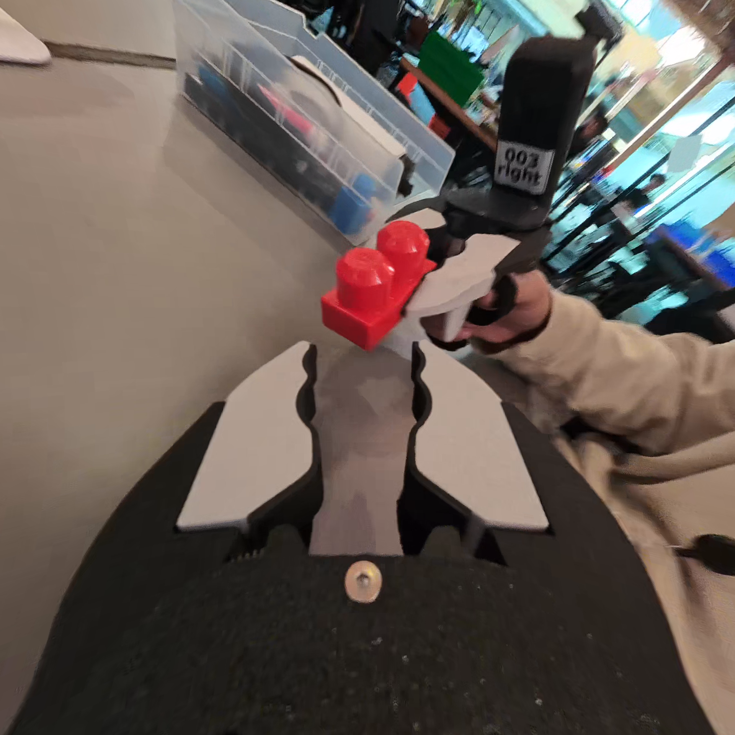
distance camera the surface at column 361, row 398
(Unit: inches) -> 9.5 inches.
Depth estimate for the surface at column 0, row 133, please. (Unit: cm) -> 20.8 centimeters.
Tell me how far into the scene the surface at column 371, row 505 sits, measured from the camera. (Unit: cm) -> 19.8 centimeters.
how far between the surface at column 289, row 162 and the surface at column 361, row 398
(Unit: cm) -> 27.8 centimeters.
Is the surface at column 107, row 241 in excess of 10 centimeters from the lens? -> Yes.
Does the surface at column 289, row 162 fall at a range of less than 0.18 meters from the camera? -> No.
